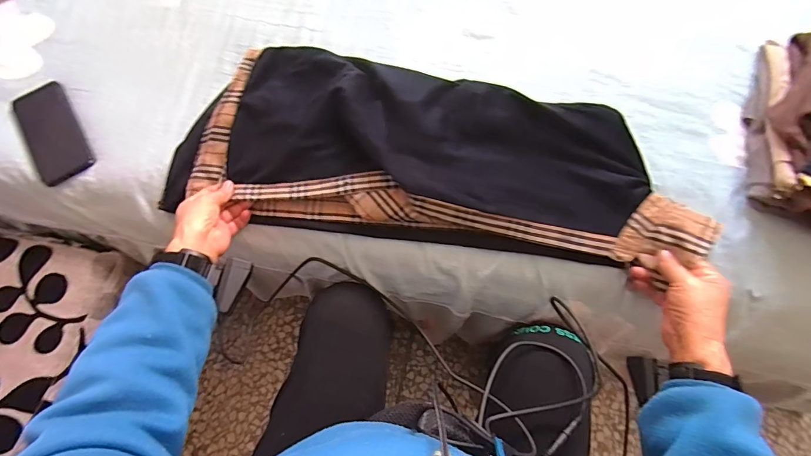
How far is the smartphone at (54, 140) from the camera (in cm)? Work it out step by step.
Edges: (32, 90), (72, 177)
Real size across the view ≈ 14.4 cm
Size in the image = √((72 − 32)² + (177 − 90)²) = 96 px
Focal length ≈ 390 px
Depth = focal length × real size / size in the image = 390 × 14.4 / 96 = 58.5 cm
